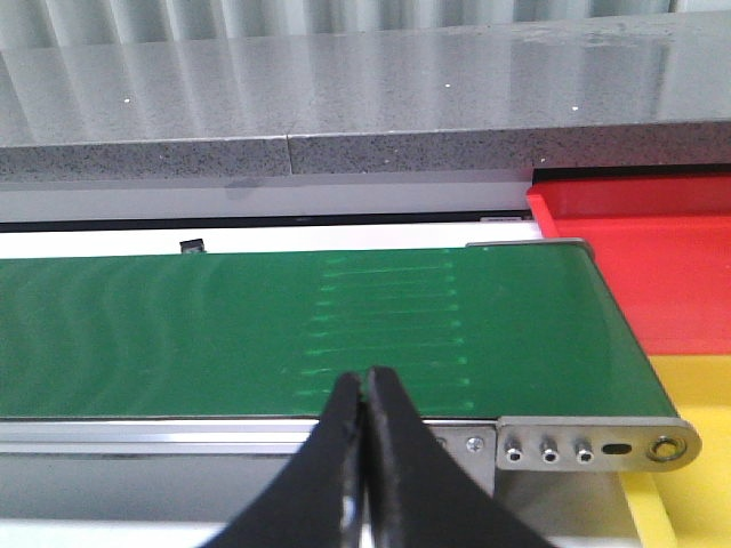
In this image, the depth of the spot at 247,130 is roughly 53.4 cm.
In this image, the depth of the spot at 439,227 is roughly 54.3 cm.
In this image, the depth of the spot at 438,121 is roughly 51.6 cm.
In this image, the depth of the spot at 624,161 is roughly 48.7 cm.
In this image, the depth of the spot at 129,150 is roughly 53.5 cm.
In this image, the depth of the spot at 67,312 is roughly 33.3 cm.
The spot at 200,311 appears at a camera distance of 32.5 cm.
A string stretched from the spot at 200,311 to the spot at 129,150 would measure 27.9 cm.
